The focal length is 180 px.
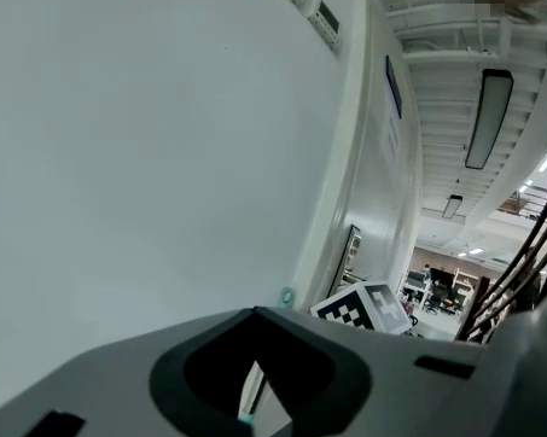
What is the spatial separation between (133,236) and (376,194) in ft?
2.097

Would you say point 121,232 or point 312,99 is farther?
point 312,99

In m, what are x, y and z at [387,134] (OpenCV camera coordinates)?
(0.412, -0.298, 0.573)

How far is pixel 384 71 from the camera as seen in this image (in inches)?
20.37

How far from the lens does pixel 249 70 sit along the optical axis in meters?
0.170

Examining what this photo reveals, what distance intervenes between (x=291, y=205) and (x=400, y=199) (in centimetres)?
101.0

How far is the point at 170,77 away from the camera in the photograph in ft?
0.390

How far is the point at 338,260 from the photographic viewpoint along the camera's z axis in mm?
445

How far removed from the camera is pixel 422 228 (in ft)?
16.015

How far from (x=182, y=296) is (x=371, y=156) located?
54.7cm

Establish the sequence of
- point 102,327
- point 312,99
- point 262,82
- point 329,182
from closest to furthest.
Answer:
point 102,327
point 262,82
point 312,99
point 329,182

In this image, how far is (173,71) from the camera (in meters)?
0.119

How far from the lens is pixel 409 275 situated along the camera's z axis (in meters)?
5.732

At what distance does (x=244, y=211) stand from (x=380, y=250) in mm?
834

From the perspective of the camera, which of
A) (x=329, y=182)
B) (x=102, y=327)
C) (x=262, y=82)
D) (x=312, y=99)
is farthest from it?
(x=329, y=182)

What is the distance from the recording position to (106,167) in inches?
4.04

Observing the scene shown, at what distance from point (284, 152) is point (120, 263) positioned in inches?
8.85

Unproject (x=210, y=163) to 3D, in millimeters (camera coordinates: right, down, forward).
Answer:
(-61, -54, 167)

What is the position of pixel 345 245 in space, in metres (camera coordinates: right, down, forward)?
(0.185, 0.069, 0.451)

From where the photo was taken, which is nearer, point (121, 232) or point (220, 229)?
point (121, 232)

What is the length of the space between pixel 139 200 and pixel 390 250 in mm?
1285

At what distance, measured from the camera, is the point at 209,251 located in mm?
185
